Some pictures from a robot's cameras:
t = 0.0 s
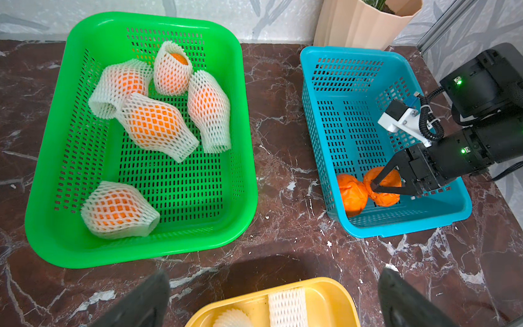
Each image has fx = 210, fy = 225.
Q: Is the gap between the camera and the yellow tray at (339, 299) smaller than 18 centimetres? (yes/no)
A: no
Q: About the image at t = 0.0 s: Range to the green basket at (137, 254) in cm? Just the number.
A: 25.0
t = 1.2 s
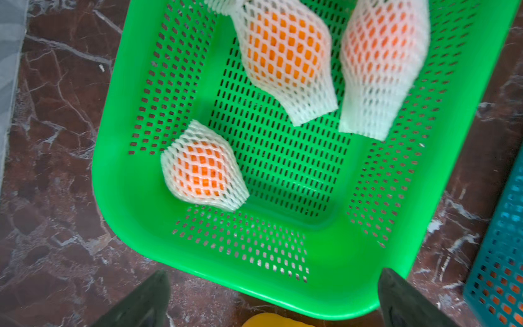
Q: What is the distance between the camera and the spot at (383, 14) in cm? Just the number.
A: 16.7
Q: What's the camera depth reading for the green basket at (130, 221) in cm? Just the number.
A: 17.4
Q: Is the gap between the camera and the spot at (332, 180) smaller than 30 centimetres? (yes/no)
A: yes
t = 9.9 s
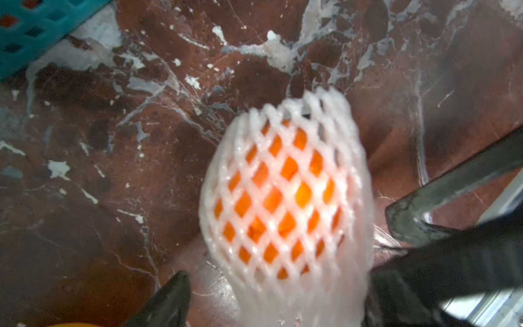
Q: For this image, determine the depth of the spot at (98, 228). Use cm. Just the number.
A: 11.9
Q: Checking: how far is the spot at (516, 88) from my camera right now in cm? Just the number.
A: 14.2
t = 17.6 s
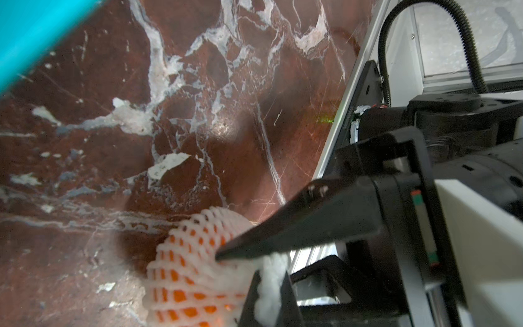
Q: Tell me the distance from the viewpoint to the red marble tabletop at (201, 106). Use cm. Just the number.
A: 15.0
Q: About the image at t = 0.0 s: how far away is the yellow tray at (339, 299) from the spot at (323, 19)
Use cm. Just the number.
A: 53.6
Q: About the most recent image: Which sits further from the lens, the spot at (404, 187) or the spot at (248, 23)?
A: spot at (248, 23)
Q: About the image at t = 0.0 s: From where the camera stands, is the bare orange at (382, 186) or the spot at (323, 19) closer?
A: bare orange at (382, 186)
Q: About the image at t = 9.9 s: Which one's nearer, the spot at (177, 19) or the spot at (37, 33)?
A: spot at (37, 33)
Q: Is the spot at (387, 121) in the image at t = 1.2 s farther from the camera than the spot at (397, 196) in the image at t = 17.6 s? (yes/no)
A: yes
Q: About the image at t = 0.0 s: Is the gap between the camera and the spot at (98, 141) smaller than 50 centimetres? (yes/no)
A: yes
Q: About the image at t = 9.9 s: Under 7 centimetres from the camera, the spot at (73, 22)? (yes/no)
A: no
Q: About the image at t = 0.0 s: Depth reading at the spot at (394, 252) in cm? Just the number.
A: 40.5
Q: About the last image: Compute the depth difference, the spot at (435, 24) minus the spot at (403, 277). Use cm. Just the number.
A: 33.4
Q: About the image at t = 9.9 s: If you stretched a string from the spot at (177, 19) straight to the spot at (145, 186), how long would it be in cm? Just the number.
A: 8.7
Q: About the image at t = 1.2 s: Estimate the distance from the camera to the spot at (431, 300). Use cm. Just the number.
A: 26.2
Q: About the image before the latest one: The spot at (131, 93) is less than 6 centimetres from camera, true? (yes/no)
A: no
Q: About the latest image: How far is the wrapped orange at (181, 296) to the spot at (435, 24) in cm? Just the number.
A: 60.8
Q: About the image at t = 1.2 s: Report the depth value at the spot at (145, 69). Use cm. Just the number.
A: 16.8
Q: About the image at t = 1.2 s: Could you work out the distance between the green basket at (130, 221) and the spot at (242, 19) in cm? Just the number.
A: 18.5
